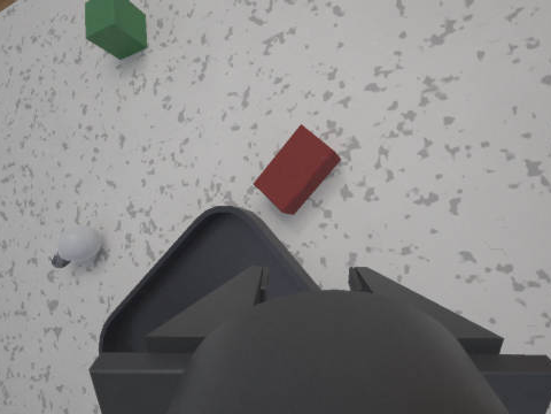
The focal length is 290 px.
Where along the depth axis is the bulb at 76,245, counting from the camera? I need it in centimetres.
It's about 24.3 cm away.
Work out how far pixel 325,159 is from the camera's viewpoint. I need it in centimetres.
I'd estimate 16.9 cm.
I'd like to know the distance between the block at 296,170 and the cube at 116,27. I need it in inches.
Straight line: 7.8 in.
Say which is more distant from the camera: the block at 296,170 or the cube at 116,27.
I'd go with the cube.
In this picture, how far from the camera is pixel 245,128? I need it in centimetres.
I'd estimate 21.9 cm.
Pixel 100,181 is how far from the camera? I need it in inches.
10.9 in or so.
